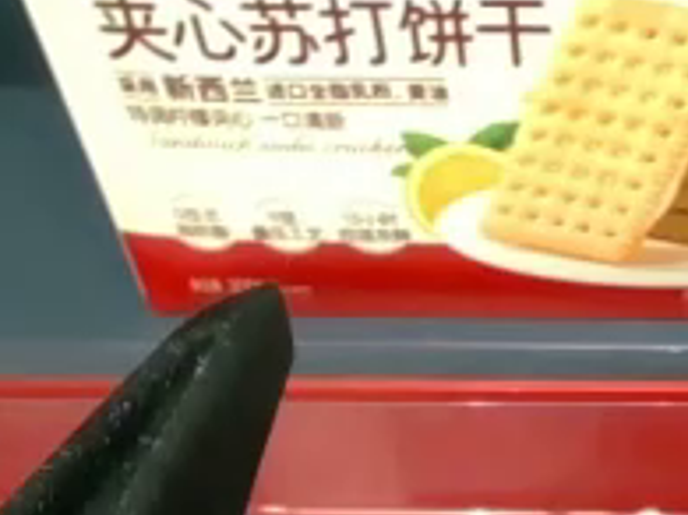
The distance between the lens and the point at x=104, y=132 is 34 cm.
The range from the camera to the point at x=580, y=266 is 32 cm.
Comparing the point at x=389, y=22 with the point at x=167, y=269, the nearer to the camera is the point at x=389, y=22.
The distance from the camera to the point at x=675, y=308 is 32 cm.
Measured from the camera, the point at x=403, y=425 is 33 cm away.
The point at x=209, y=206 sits 34 cm from the camera.
